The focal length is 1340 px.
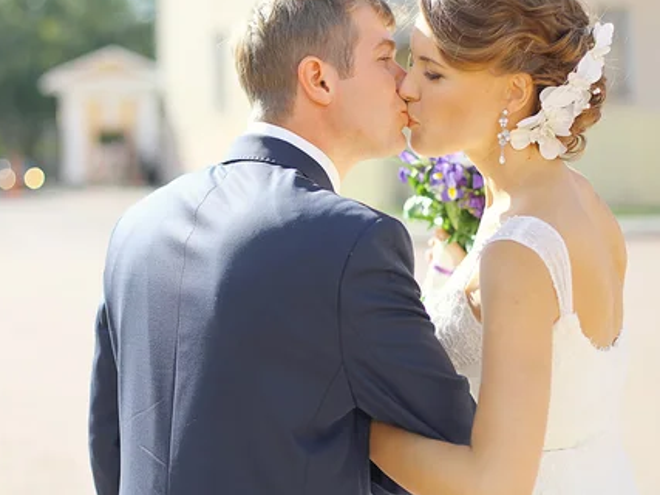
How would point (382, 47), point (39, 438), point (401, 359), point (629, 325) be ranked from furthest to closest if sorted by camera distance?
1. point (629, 325)
2. point (39, 438)
3. point (382, 47)
4. point (401, 359)

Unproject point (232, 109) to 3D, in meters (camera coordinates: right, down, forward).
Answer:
(-2.61, -3.71, 35.92)

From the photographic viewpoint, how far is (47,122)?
201 ft

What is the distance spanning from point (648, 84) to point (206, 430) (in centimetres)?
3194

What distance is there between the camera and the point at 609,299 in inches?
99.0

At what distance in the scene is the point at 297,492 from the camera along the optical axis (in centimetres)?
206

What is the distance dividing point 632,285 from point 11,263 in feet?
32.4

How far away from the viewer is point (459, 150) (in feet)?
8.75

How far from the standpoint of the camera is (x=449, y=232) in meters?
3.41

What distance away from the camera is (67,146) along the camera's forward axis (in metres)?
53.6

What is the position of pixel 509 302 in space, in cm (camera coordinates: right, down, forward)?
(30, 9, 225)

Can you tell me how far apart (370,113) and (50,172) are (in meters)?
57.8

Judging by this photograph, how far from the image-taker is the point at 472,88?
8.30 ft

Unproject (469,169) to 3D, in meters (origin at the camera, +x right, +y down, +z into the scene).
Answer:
(0.34, -0.19, 3.33)

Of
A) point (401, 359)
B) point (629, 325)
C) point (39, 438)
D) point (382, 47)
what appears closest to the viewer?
point (401, 359)

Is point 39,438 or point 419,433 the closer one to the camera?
point 419,433

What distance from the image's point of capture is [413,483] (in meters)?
2.20

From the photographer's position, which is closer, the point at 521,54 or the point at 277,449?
the point at 277,449

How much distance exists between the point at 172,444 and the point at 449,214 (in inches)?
55.4

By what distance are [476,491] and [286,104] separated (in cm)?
74

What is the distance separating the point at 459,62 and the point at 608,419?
0.75 meters

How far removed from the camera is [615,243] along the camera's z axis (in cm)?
265
